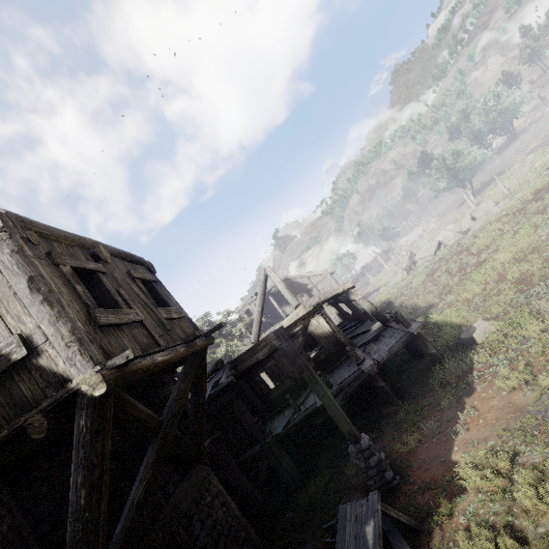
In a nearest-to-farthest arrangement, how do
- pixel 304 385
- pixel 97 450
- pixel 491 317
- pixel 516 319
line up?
pixel 97 450 < pixel 516 319 < pixel 491 317 < pixel 304 385

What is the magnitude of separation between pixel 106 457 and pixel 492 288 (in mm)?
15968

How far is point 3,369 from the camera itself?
403 centimetres

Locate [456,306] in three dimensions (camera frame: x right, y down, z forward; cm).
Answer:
(894, 163, 1518)

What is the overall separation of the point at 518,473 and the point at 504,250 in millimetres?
13465

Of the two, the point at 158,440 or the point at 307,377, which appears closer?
the point at 158,440

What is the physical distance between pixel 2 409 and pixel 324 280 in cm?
3577

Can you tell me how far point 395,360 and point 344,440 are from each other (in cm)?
561

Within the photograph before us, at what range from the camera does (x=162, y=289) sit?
8.63 meters

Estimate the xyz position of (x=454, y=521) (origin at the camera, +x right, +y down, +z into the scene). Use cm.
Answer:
(328, 450, 548)

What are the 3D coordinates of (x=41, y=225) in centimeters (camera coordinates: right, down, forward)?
(-390, -80, 517)

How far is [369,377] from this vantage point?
37.4 ft

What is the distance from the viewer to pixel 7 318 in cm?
420

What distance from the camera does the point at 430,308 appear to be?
17.6 meters

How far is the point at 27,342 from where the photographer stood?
4.15m

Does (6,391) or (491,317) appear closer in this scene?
(6,391)

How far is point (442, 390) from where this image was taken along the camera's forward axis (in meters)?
9.87

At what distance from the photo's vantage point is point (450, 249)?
23853 mm

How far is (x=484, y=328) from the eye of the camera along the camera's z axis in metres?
10.7

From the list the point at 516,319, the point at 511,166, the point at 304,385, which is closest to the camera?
the point at 516,319

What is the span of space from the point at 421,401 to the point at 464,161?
5529 centimetres

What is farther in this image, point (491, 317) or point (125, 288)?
point (491, 317)

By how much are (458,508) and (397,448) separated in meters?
3.01
